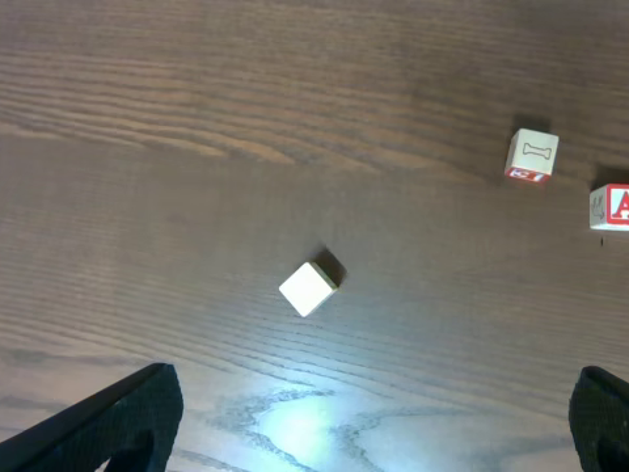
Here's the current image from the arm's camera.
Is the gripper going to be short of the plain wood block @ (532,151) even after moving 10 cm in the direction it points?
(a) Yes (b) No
(a) Yes
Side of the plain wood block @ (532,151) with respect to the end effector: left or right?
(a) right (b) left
(a) right
